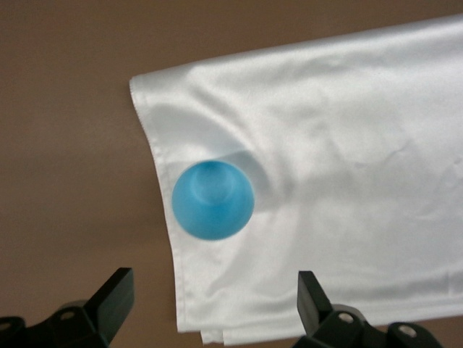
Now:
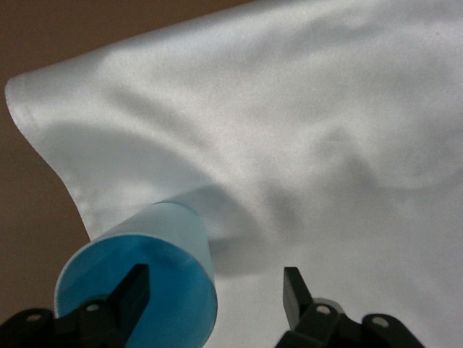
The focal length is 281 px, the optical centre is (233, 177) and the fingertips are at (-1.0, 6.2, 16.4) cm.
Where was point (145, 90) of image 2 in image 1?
[211, 90]
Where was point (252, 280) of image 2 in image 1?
[264, 215]
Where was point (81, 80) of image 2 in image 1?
[176, 81]
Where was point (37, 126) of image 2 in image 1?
[147, 105]
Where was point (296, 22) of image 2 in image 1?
[301, 60]
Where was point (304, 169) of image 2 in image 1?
[300, 145]
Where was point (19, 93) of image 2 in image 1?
[139, 85]
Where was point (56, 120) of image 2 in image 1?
[159, 103]
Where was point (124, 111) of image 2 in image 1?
[199, 101]
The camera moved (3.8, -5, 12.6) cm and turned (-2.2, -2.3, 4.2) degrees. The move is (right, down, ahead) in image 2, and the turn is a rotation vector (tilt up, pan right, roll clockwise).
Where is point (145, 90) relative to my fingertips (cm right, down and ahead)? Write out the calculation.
In image 1: (211, 90)
Lens distortion: small
Corrected for the turn = (211, 90) rotated by (2.2, 2.3, -4.2) degrees = (215, 80)
Disparity in x = 215 − 145 = 70 px
Pixels from centre = 215 − 233 = -18 px
Depth = (focal length × move right − pixels from centre × move ahead) ÷ disparity = (281 × 3.8 − (-18) × 12.6) ÷ 70 = (1067.8 − (-226.8)) ÷ 70 = 1294.6 ÷ 70 = 18.5 cm
Right of the camera = (x − centre x) × depth ÷ focal length = (145 − 233) × 18.5 ÷ 281 = -5.8 cm
Down from the camera = (y − centre y) × depth ÷ focal length = (90 − 177) × 18.5 ÷ 281 = -5.7 cm
Offset = (right, down, depth) − fingertips = (-5.8, -5.7, 18.5) − (-1.0, 6.2, 16.4) = (-4.8, -11.9, 2.1) cm
Between the fingers? no
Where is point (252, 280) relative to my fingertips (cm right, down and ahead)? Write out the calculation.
In image 1: (264, 215)
Lens distortion: small
Corrected for the turn = (264, 215) rotated by (2.2, 2.3, -4.2) degrees = (278, 201)
Disparity in y = 201 − 280 = -79 px
Pixels from centre = 201 − 177 = 24 px
Depth = (focal length × move down − pixels from centre × move ahead) ÷ disparity = (281 × (-5) − 24 × 12.6) ÷ (-79) = (-1405 − 302.4) ÷ (-79) = -1707.4 ÷ (-79) = 21.6 cm
Right of the camera = (x − centre x) × depth ÷ focal length = (252 − 233) × 21.6 ÷ 281 = 1.5 cm
Down from the camera = (y − centre y) × depth ÷ focal length = (280 − 177) × 21.6 ÷ 281 = 7.9 cm
Offset = (right, down, depth) − fingertips = (1.5, 7.9, 21.6) − (-1.0, 6.2, 16.4) = (2.5, 1.7, 5.2) cm
Between the fingers? no
